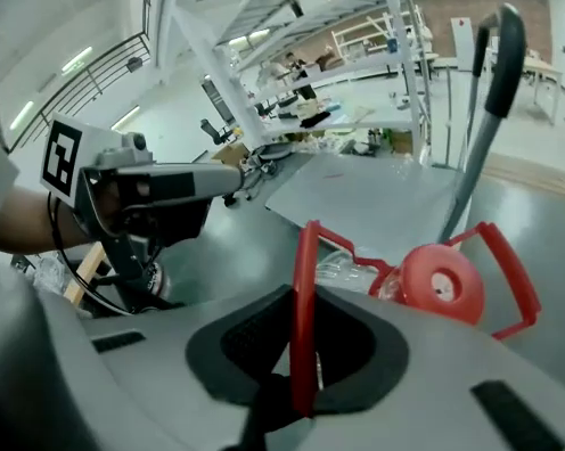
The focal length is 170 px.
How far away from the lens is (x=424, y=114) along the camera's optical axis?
35.03 inches

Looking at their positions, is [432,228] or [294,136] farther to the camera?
[294,136]

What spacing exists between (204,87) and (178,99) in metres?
1.046

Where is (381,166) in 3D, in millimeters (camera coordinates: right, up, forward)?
(572, 334, 864)

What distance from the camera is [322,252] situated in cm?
96.8

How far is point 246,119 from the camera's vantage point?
2021 millimetres

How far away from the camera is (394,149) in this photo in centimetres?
125.9

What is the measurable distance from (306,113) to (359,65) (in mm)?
794

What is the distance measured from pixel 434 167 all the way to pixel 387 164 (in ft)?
0.865

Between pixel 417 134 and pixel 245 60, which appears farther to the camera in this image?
pixel 245 60

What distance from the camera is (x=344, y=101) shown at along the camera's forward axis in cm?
149.8

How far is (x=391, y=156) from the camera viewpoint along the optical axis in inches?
50.21

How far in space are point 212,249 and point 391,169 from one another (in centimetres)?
152.0

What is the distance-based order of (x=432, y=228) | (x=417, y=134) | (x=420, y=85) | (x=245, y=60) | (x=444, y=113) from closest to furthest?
1. (x=432, y=228)
2. (x=417, y=134)
3. (x=245, y=60)
4. (x=444, y=113)
5. (x=420, y=85)

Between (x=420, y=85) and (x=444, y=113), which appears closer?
(x=444, y=113)

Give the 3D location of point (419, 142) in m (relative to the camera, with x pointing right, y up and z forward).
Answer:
(0.917, 0.537, 0.858)

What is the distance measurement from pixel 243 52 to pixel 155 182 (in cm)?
224.9

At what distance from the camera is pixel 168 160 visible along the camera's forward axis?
4754 millimetres

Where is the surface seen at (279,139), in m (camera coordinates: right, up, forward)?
(-0.062, 1.322, 2.451)

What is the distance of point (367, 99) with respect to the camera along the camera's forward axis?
1286mm

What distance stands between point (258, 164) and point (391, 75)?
5419 millimetres

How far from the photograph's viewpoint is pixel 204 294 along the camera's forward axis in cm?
124.2

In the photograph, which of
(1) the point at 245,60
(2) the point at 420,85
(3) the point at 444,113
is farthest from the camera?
(2) the point at 420,85
